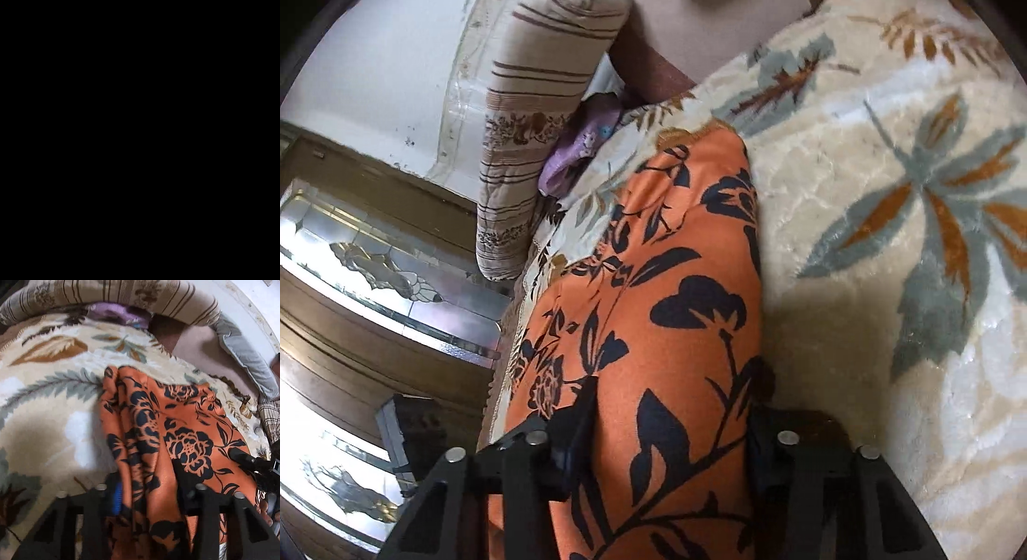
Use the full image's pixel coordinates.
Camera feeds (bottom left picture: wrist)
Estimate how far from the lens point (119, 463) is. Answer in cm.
9.9 centimetres from the camera.
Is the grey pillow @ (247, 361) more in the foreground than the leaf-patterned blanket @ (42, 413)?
no
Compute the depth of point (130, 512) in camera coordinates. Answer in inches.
It's roughly 3.0 inches from the lens.
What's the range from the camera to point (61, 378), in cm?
It's roughly 16.3 centimetres from the lens.
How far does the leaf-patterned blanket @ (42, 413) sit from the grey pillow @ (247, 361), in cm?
I get 66.6 centimetres.
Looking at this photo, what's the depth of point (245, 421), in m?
Around 0.434 metres.
